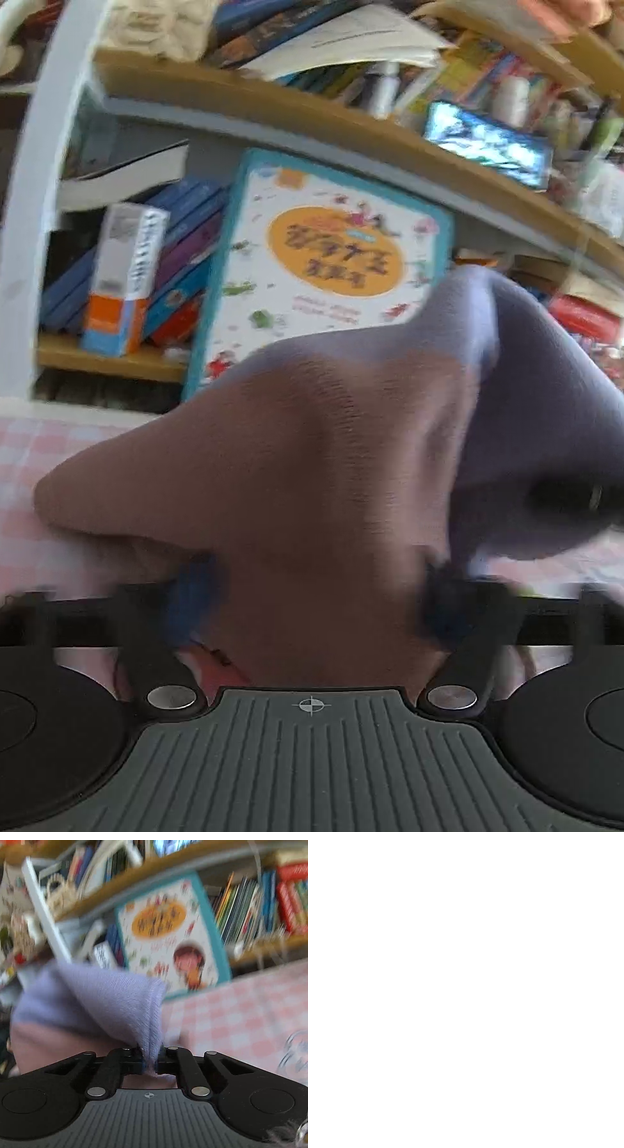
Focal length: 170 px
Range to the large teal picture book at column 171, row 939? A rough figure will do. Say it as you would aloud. sixteen inches
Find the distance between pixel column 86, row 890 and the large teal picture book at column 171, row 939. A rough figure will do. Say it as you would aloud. ten inches
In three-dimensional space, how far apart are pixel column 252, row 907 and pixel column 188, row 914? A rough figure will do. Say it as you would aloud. seven inches
